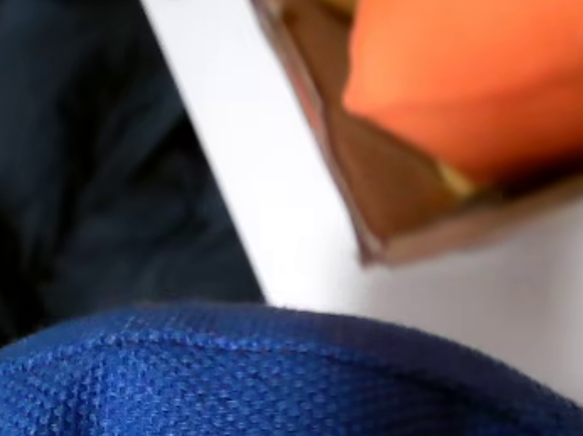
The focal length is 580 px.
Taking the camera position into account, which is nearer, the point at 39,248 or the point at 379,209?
the point at 379,209

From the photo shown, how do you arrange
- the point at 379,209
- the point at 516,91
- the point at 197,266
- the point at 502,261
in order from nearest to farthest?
1. the point at 516,91
2. the point at 379,209
3. the point at 502,261
4. the point at 197,266

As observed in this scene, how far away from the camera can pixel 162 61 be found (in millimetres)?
394

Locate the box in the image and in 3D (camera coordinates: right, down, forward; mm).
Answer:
(379, 187), at (24, -8, 161)

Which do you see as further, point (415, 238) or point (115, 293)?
point (115, 293)

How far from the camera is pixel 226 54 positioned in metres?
0.257

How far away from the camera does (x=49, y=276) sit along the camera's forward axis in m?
0.428

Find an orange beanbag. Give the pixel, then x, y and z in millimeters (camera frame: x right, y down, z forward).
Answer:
(506,63), at (41, -30, 117)

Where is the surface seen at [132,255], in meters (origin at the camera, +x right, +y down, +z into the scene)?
(-0.110, 0.026, 0.400)

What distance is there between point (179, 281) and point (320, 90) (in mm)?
244

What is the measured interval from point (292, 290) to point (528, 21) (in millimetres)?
171

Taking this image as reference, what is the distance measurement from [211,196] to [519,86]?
0.291 metres

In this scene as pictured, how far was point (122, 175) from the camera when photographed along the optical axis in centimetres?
40.7

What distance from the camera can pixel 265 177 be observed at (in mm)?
259

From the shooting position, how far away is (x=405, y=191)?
0.541 feet

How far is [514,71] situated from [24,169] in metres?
0.350

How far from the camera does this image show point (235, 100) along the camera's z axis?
0.259 metres

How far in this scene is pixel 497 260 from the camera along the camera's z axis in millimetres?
245

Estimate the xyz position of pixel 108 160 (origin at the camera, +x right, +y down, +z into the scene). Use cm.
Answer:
(-12.6, -3.9, 40.7)
